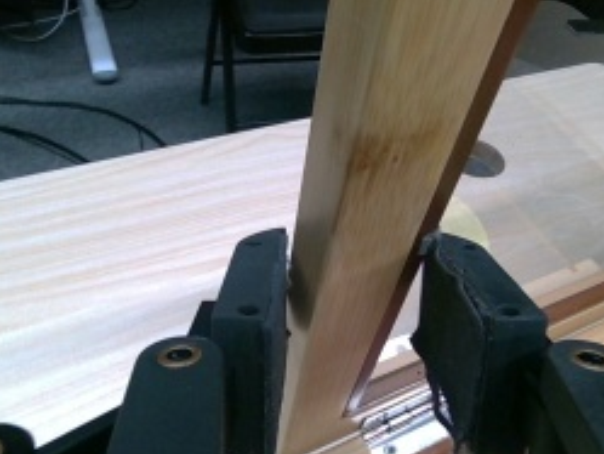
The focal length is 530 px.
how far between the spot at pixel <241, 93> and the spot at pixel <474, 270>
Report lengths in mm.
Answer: Just about 1561 mm.
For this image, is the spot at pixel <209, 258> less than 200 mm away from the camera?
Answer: Nope
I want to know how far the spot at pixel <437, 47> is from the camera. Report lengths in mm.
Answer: Depth: 67 mm.
